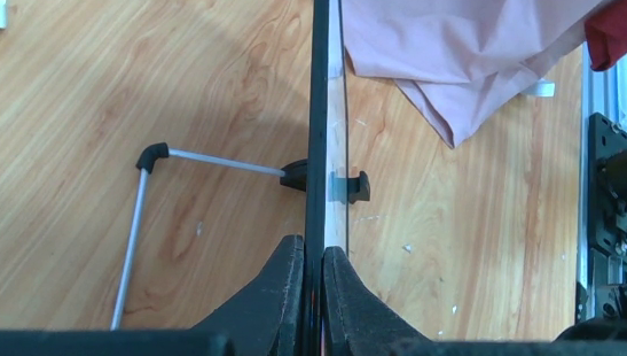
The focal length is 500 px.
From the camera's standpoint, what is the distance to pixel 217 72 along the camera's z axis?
0.392m

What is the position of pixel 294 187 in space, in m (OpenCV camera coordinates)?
(-0.015, 0.008, 0.379)

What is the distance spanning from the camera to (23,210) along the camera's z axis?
288 millimetres

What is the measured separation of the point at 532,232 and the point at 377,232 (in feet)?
0.609

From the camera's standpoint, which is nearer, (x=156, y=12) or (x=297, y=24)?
(x=156, y=12)

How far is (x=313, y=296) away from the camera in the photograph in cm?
11.9

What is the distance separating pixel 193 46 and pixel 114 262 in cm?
18.1

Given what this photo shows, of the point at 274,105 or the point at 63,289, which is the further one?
the point at 274,105

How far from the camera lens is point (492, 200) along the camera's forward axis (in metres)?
0.477

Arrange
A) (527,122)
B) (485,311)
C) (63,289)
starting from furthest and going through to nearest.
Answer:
(527,122) > (485,311) > (63,289)

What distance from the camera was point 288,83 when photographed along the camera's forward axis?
421mm

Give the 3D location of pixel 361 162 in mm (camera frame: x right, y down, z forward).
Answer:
(41, -13, 422)

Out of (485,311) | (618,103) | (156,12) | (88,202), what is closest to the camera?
(88,202)

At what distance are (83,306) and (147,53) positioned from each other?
188mm

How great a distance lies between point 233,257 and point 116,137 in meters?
0.113

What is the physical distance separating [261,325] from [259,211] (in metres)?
0.279

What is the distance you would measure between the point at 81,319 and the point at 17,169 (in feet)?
0.324

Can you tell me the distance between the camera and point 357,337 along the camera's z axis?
0.076 m

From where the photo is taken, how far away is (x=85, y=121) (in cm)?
32.7

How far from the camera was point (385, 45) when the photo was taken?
18.74 inches

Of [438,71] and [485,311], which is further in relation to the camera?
[438,71]

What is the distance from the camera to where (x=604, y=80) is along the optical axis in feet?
2.230

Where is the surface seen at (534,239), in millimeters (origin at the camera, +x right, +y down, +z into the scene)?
(217, 60, 482)
